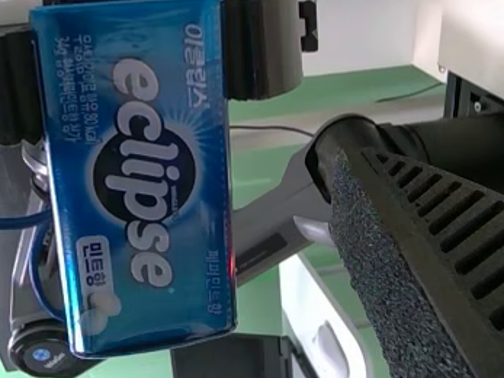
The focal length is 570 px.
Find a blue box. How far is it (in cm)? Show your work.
Position in the image: (137, 130)
Edges: (125, 2), (152, 350)
Apparent size = √((152 - 125)² + (350 - 2)²) = 349 px
Actual size ≈ 7.7 cm
Distance from the camera = focal length · actual size / apparent size = 570 · 7.7 / 349 = 12.6 cm
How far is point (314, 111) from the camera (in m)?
1.092
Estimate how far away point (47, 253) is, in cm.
43.3
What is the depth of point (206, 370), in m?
1.312
